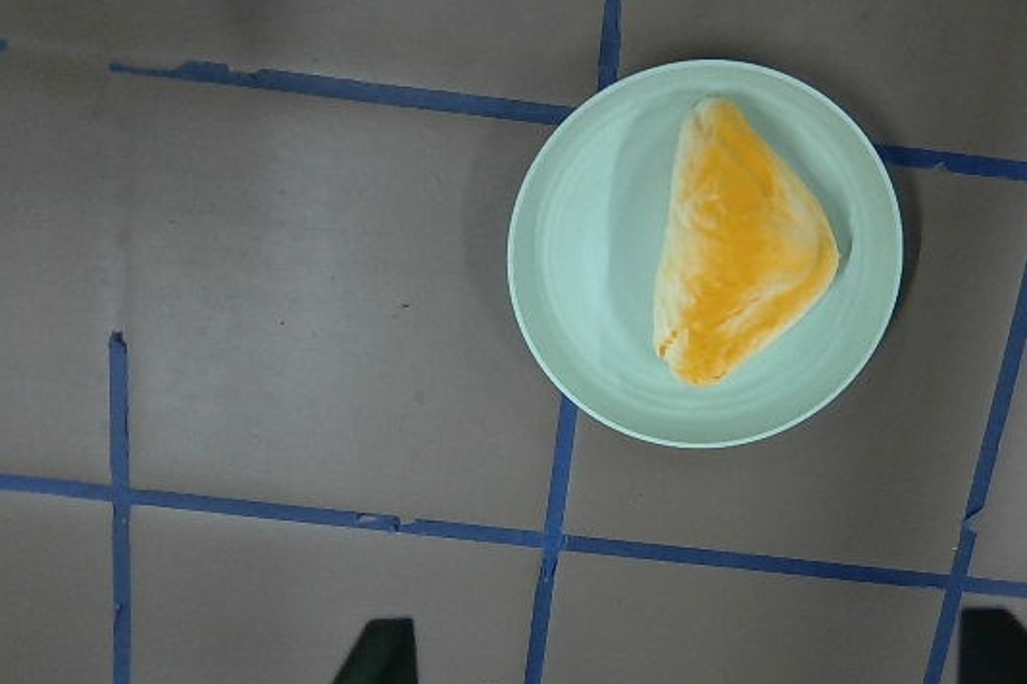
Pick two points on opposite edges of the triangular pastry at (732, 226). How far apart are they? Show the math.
True size: about 9.0 cm
Edges: (655, 294), (794, 173)
Apparent size = sqrt((794 - 655)^2 + (294 - 173)^2) = 184 px
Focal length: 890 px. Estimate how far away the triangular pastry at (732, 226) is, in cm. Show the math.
Distance from the camera = focal length * true size / apparent size = 890 * 9.0 / 184 = 43.5 cm
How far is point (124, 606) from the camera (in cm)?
52.2
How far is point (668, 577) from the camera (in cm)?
51.9
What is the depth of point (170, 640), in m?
0.53
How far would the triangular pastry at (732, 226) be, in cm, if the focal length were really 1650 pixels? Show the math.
Distance from the camera = focal length * true size / apparent size = 1650 * 9.0 / 184 = 80.7 cm
